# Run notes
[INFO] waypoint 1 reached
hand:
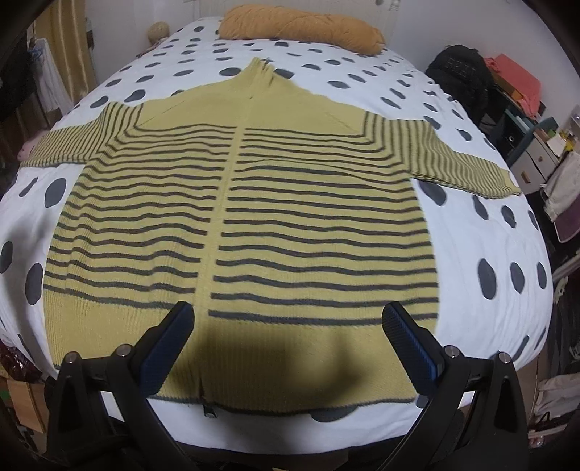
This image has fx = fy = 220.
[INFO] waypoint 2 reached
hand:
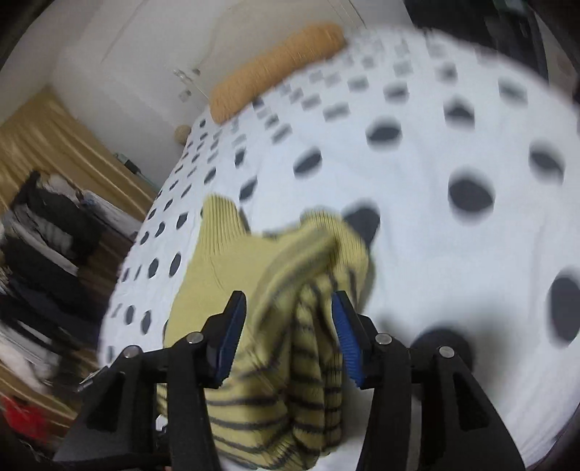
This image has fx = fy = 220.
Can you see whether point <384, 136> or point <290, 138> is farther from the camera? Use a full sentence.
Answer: Given point <384, 136> and point <290, 138>, the farther one from the lens is point <290, 138>.
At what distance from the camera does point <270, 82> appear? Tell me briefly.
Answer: In camera coordinates, point <270, 82> has a depth of 91.4 cm.
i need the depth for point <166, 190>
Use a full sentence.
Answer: From the look of it, point <166, 190> is 95.9 cm from the camera.
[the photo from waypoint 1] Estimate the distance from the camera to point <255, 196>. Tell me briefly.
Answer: Point <255, 196> sits 25.5 cm from the camera.
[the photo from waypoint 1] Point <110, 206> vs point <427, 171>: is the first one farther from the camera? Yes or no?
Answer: no
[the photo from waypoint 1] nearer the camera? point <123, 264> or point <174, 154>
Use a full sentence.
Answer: When point <123, 264> and point <174, 154> are compared by distance to the camera, the closer is point <123, 264>.
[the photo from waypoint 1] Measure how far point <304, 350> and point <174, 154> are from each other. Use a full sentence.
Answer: Measured point to point, point <304, 350> and point <174, 154> are 30.3 cm apart.
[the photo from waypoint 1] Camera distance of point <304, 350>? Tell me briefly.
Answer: Looking through the camera, point <304, 350> is about 17.5 cm away.
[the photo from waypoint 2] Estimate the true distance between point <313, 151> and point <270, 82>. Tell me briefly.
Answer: Between point <313, 151> and point <270, 82>, the distance is 83.8 cm.
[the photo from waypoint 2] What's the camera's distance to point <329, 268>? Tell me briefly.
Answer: Point <329, 268> has a depth from the camera of 19.2 cm.
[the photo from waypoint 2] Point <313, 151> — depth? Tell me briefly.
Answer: The depth at point <313, 151> is 37.3 cm.
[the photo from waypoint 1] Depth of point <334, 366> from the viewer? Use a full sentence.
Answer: The estimated depth of point <334, 366> from the camera is 17.2 cm.
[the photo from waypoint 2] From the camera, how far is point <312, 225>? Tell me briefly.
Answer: In camera coordinates, point <312, 225> has a depth of 22.0 cm.
